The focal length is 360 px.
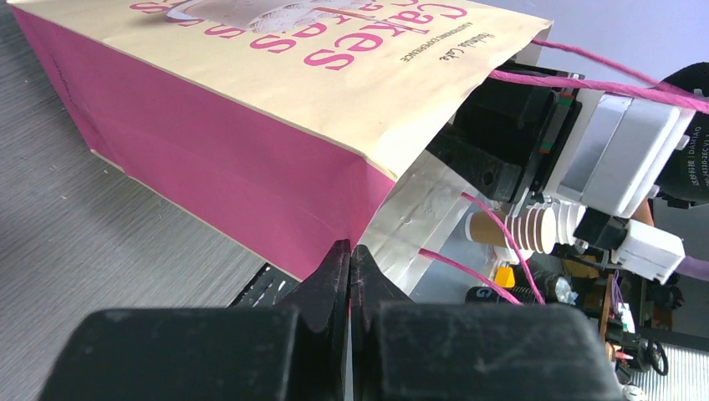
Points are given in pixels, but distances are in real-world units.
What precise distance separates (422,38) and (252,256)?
300mm

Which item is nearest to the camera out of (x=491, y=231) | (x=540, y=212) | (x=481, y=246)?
(x=540, y=212)

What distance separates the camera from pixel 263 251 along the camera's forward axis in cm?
18.9

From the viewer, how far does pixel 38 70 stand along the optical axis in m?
0.261

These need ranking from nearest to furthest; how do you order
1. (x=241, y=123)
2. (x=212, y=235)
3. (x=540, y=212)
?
(x=241, y=123) < (x=212, y=235) < (x=540, y=212)

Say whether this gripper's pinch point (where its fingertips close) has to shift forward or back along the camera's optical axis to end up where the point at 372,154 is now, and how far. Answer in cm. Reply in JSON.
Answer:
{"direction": "back", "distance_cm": 3.8}

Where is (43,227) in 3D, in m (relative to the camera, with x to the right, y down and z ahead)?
(-0.230, 0.018, 0.264)

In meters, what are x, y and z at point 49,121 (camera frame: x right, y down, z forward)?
(-0.227, -0.061, 0.266)

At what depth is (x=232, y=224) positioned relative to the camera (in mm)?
194

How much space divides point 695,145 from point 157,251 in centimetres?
38.3

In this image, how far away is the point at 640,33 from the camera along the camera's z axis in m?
0.557

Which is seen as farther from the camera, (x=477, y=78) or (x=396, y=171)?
(x=477, y=78)

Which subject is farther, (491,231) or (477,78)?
(491,231)

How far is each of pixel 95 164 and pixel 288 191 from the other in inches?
9.13

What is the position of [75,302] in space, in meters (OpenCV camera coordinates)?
(-0.218, 0.077, 0.279)

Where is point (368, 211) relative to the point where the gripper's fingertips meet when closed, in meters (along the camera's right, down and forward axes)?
(0.007, -0.015, -0.026)

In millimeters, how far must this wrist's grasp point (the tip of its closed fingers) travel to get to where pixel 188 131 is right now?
91

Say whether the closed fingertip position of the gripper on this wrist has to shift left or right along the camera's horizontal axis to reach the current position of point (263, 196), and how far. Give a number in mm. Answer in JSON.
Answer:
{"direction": "left", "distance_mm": 38}

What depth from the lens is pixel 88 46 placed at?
0.183 metres

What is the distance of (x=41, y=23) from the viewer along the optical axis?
20.4cm

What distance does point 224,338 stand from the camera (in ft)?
0.104

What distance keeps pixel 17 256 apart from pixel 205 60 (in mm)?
225

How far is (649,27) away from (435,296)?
1.829ft

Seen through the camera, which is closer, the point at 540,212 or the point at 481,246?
the point at 540,212

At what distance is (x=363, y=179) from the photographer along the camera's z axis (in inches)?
4.62

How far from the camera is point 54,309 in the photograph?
0.269 m

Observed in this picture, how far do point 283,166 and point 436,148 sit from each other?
11.5 cm
